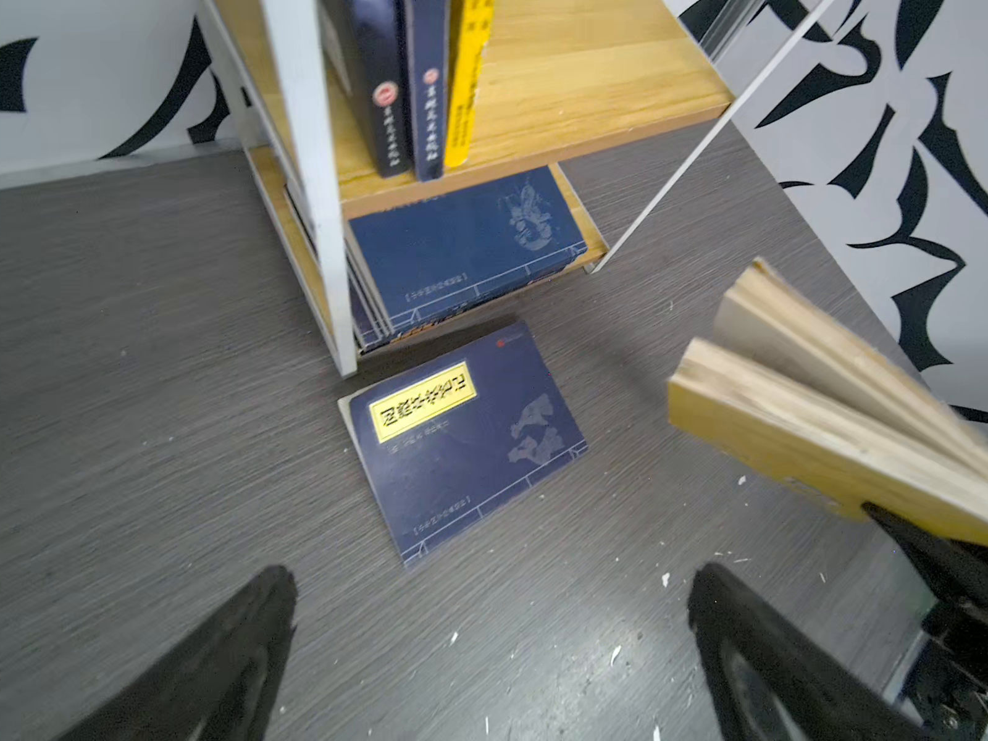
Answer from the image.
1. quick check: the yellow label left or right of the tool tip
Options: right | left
left
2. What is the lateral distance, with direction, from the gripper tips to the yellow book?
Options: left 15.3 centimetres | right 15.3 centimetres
right 15.3 centimetres
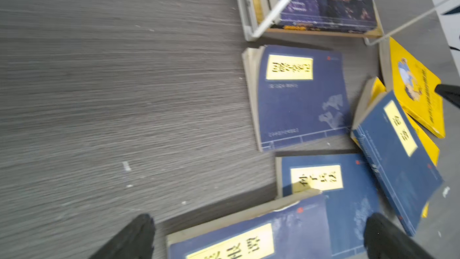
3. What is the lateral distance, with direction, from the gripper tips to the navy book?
Left 0.5 centimetres
